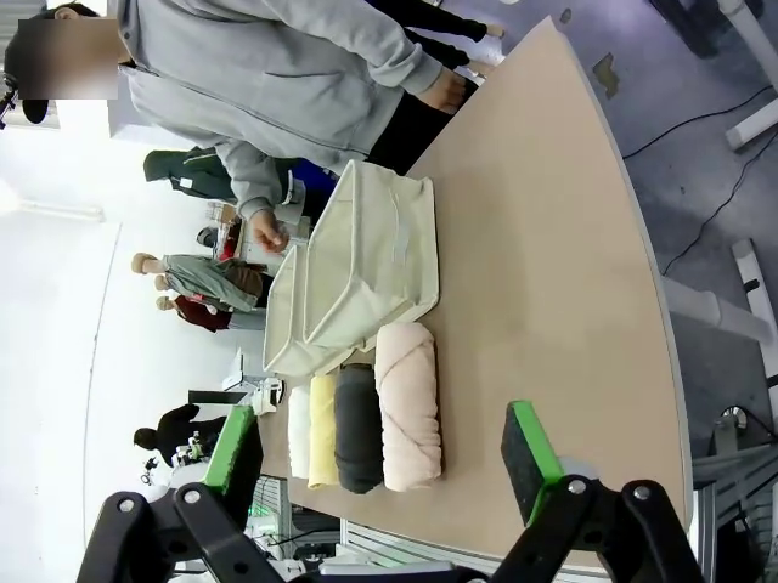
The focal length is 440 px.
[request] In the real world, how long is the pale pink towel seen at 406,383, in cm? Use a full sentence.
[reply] The actual length of the pale pink towel seen at 406,383 is close to 21.0 cm.
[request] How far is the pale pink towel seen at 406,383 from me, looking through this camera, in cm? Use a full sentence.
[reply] The distance between the lens and the pale pink towel seen at 406,383 is 53.7 cm.
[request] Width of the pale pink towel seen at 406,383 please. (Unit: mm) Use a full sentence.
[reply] A grasp on the pale pink towel seen at 406,383 requires a jaw opening of about 69 mm.
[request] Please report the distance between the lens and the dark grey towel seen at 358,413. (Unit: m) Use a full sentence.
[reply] The dark grey towel seen at 358,413 is at a depth of 0.658 m.
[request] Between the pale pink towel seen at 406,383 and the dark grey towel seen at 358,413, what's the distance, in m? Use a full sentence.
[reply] The real-world distance between the pale pink towel seen at 406,383 and the dark grey towel seen at 358,413 is approximately 0.157 m.
